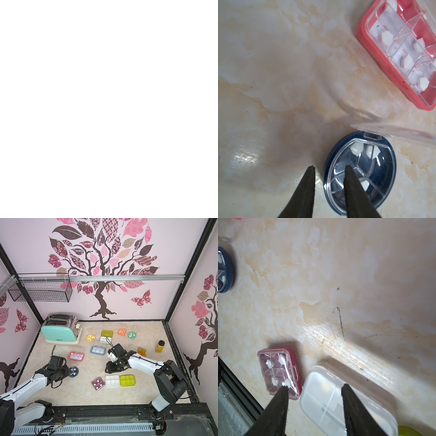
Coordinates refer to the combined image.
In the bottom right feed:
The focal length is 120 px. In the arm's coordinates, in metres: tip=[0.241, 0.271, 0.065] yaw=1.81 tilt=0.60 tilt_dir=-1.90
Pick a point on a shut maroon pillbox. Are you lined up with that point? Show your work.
Shut maroon pillbox: pixel (276, 371)
Where the gripper would land if lowered vertically: (340, 364)
Offset right in the picture ≈ -0.086 m
Offset up in the picture ≈ -0.023 m
Picture right, in the arm's axes = (cos(yaw), sin(yaw)) = (cos(1.81), sin(1.81)) = (-0.237, 0.972)
Picture up, in the arm's axes = (-sin(yaw), cos(yaw)) = (-0.972, -0.237)
Move = offset right * picture right + offset up * picture up = -0.086 * (-0.237, 0.972) + (-0.023) * (-0.972, -0.237) = (0.043, -0.078) m
Target = tip + move = (0.241, 0.271) + (0.043, -0.078) = (0.284, 0.193) m
Length of the move = sqrt(0.043^2 + (-0.078)^2) = 0.089 m
Lined up (within 0.02 m)? 0.089 >= 0.02, so no
